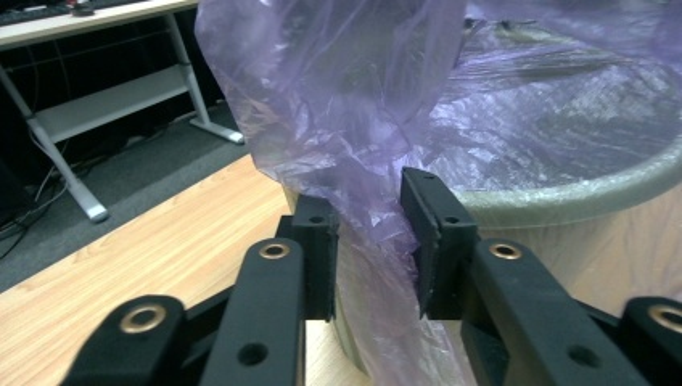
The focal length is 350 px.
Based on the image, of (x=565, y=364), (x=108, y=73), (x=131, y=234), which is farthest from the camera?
(x=108, y=73)

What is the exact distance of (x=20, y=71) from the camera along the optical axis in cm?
151.9

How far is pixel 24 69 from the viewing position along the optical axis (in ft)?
5.03

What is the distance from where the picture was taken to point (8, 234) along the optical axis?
146.7cm

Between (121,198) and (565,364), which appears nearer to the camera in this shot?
(565,364)

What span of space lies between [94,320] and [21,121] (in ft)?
5.56

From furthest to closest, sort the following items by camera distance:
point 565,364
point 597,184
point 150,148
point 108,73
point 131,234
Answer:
1. point 150,148
2. point 108,73
3. point 131,234
4. point 597,184
5. point 565,364

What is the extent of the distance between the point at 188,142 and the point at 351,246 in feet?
6.99

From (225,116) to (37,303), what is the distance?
2.02 meters

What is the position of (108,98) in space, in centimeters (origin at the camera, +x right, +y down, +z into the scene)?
(-114.8, -46.6, 171.0)

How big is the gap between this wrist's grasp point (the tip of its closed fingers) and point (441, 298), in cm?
4.0

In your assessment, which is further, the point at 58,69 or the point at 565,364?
the point at 58,69

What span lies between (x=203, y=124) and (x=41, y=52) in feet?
2.57

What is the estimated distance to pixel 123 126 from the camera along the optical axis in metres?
1.99

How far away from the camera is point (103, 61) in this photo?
68.85 inches

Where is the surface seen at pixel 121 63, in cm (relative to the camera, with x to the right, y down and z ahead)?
(-114.7, -67.7, 180.7)

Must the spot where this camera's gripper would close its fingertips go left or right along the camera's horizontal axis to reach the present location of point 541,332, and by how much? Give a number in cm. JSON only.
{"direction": "right", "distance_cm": 1.9}

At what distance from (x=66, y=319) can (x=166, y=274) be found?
9.1 cm

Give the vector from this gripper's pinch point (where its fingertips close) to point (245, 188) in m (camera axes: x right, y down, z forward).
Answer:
(-0.139, -0.008, 0.359)

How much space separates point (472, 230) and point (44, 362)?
1.235 ft

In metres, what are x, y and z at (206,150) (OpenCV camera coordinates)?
(-0.744, -0.237, 1.927)

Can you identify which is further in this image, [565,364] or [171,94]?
[171,94]

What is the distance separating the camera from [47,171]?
1.65 metres

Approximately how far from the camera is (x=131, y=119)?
2.01 m

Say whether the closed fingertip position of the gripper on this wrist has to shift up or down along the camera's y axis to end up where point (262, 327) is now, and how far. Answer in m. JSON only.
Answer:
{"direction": "down", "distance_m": 0.019}

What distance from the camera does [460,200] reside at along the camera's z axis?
3.79 inches

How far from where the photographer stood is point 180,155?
190.4 cm
